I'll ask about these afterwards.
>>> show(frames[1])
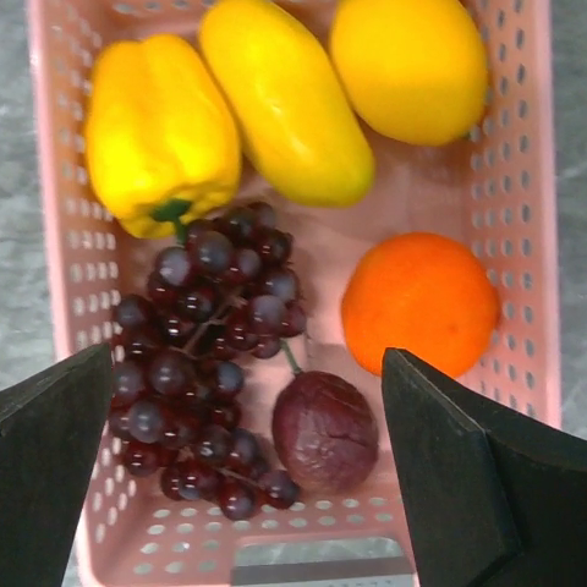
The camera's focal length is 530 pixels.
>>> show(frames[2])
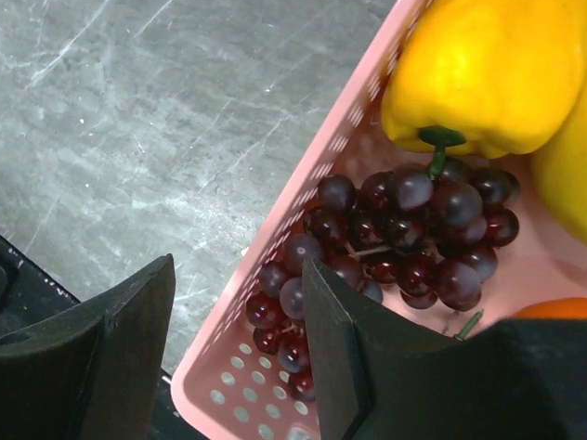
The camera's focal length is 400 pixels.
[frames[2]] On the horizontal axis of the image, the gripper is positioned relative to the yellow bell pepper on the left.
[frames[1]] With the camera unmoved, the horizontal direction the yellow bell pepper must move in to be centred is right.
